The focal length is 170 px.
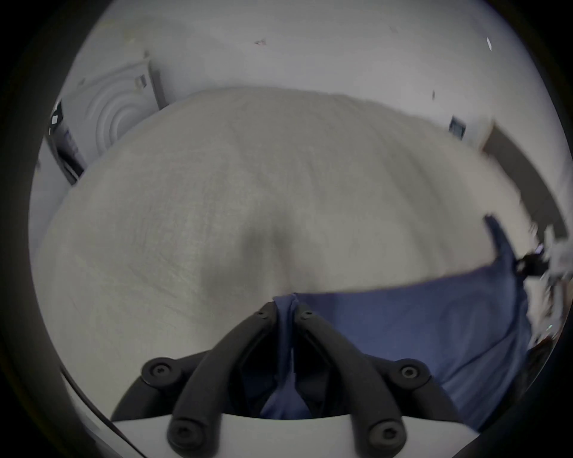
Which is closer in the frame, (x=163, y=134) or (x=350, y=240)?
(x=350, y=240)

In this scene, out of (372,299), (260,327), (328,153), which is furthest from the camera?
(328,153)

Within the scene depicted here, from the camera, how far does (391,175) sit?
0.25m

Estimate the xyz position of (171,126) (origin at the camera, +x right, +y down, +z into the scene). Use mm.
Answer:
(-282, -254, 301)

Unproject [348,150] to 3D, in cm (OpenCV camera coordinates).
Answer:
(11.2, -14.3, 27.2)

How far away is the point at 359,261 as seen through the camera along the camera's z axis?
0.512 ft

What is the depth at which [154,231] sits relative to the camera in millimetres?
149

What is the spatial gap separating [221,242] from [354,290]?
132mm

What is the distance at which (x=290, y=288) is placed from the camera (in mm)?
137

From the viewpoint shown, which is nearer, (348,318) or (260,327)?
(260,327)

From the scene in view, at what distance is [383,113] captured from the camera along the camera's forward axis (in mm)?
591

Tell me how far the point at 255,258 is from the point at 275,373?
0.317ft

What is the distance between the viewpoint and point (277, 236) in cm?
16.3

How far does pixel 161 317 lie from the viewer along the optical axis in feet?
0.35

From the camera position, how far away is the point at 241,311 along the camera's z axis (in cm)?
12.2

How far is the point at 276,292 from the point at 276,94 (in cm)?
67.9

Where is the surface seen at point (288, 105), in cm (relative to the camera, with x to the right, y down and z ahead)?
(0.5, -36.9, 41.5)

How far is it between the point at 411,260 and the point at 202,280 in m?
0.22

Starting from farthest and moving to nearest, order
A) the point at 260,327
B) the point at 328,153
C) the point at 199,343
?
the point at 328,153, the point at 199,343, the point at 260,327

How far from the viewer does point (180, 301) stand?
118 mm

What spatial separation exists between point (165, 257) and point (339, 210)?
0.19m

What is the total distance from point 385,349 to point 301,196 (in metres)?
0.18
